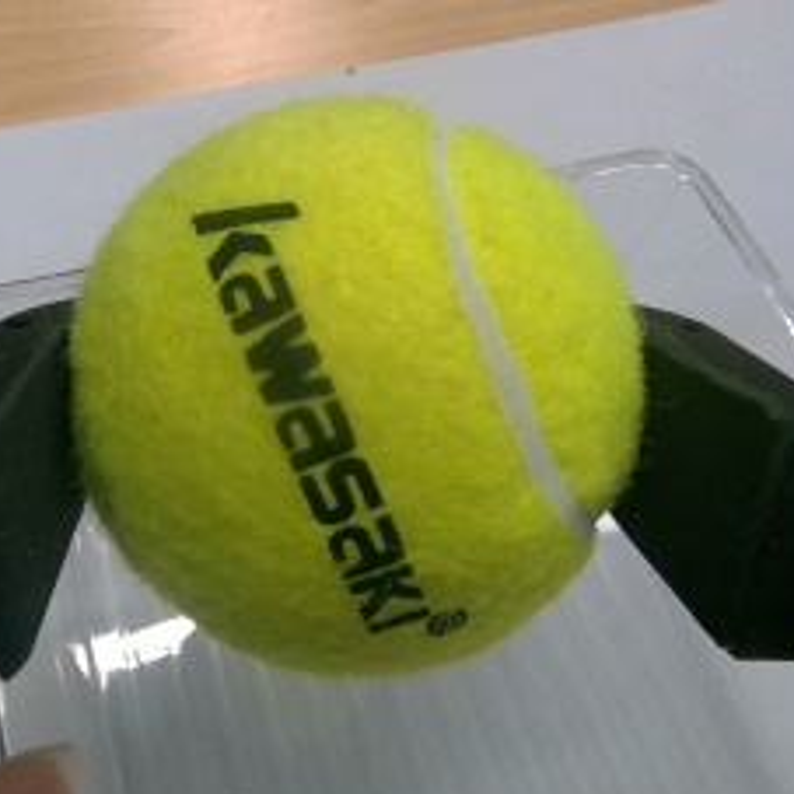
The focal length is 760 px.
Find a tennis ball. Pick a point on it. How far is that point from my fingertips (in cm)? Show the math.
Where the fingertips would meet: at (327, 387), depth ≈ 10.8 cm
Tennis ball: at (358, 379), depth ≈ 7.5 cm
Forward = object depth - fingertip depth = 7.5 - 10.8 = -3.3 cm
Right of the fingertips ≈ 0.2 cm
Down from the fingertips ≈ 0.1 cm
Distance = sqrt(forward^2 + right^2 + down^2) = sqrt((-3.3)^2 + 0.2^2 + 0.1^2) = 3.3 cm
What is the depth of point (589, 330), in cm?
8.1
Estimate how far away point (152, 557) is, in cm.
9.0
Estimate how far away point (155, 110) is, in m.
0.27
